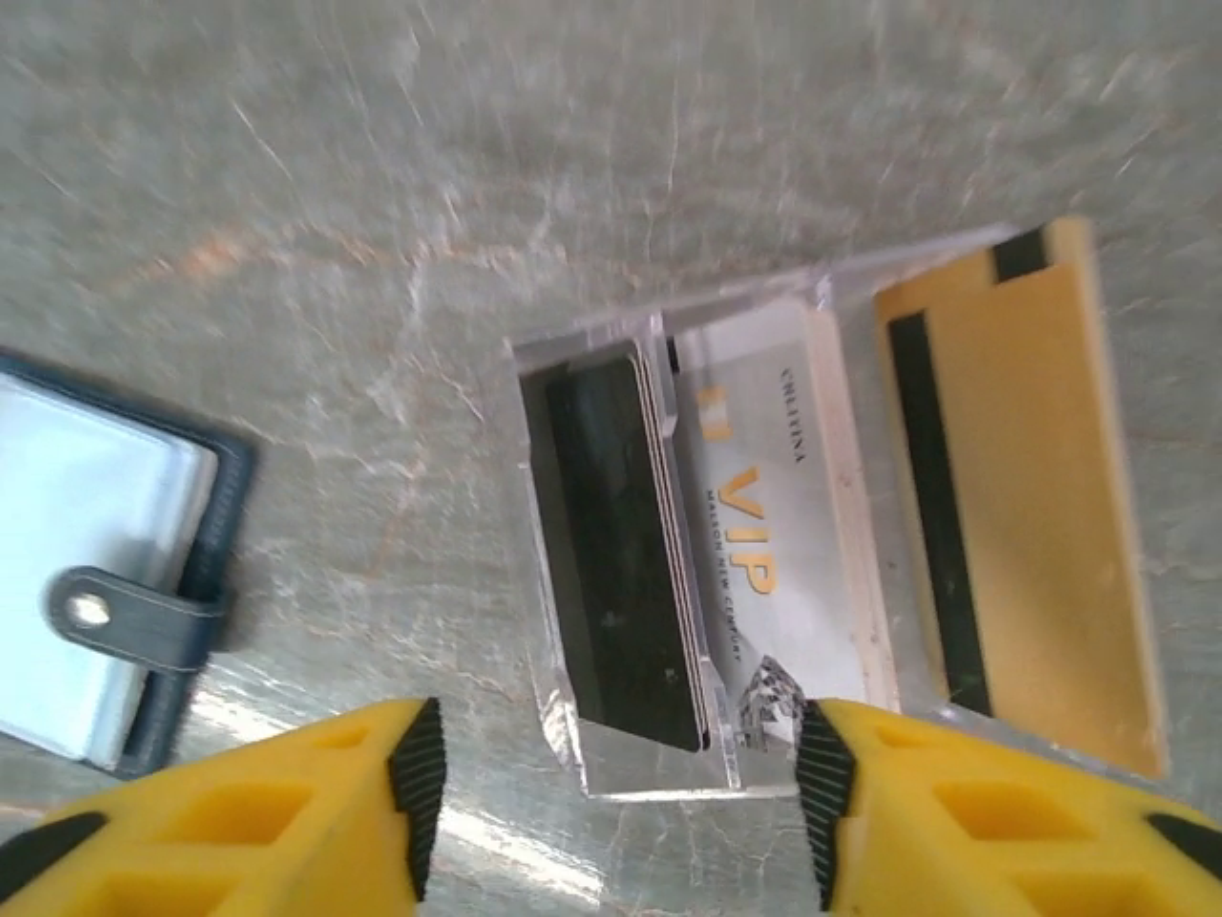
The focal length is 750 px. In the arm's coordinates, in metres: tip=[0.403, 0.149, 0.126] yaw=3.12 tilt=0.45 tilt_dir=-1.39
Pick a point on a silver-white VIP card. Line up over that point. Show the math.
Silver-white VIP card: at (774, 535)
Going straight down, the gripper lands at: (650, 614)
Error right in the image ≈ 0.026 m
Error up in the image ≈ 0.018 m
Image right, in the arm's axes = (cos(yaw), sin(yaw)) = (cos(3.12), sin(3.12)) = (-1.000, 0.022)
Image up, in the arm's axes = (-sin(yaw), cos(yaw)) = (-0.022, -1.000)
Move = error right × image right + error up × image up = 0.026 × (-1.000, 0.022) + 0.018 × (-0.022, -1.000) = (-0.026, -0.017) m
New position = tip + move = (0.403, 0.149) + (-0.026, -0.017) = (0.377, 0.132) m
Distance to move = √((-0.026)² + (-0.017)²) = 0.031 m
Lined up already (within 0.02 m)? 0.031 ≥ 0.02, so no
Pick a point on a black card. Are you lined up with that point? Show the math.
Black card: at (615, 564)
Going straight down, the gripper lands at: (650, 614)
Error right in the image ≈ -0.008 m
Error up in the image ≈ 0.010 m
Image right, in the arm's axes = (cos(yaw), sin(yaw)) = (cos(3.12), sin(3.12)) = (-1.000, 0.022)
Image up, in the arm's axes = (-sin(yaw), cos(yaw)) = (-0.022, -1.000)
Move = error right × image right + error up × image up = -0.008 × (-1.000, 0.022) + 0.010 × (-0.022, -1.000) = (0.008, -0.010) m
New position = tip + move = (0.403, 0.149) + (0.008, -0.010) = (0.411, 0.139) m
Distance to move = √(0.008² + (-0.010)²) = 0.013 m
Lined up (within 0.02 m)? 0.013 < 0.02, so yes
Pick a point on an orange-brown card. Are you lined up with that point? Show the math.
Orange-brown card: at (1020, 499)
Going straight down, the gripper lands at: (650, 614)
Error right in the image ≈ 0.068 m
Error up in the image ≈ 0.026 m
Image right, in the arm's axes = (cos(yaw), sin(yaw)) = (cos(3.12), sin(3.12)) = (-1.000, 0.022)
Image up, in the arm's axes = (-sin(yaw), cos(yaw)) = (-0.022, -1.000)
Move = error right × image right + error up × image up = 0.068 × (-1.000, 0.022) + 0.026 × (-0.022, -1.000) = (-0.069, -0.025) m
New position = tip + move = (0.403, 0.149) + (-0.069, -0.025) = (0.334, 0.124) m
Distance to move = √((-0.069)² + (-0.025)²) = 0.073 m
Lined up (within 0.02 m)? 0.073 ≥ 0.02, so no
